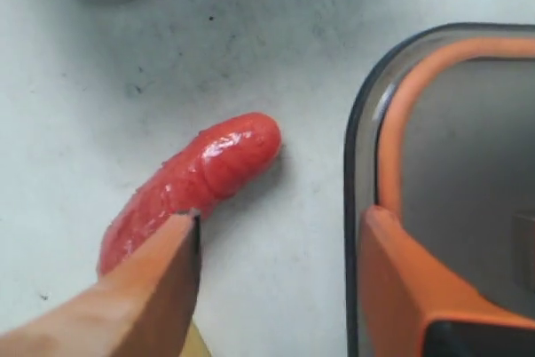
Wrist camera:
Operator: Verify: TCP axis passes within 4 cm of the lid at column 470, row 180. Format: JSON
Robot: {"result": false}
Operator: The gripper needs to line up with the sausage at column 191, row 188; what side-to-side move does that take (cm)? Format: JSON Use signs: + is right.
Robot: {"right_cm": -3}
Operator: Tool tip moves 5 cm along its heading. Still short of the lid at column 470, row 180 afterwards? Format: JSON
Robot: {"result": true}
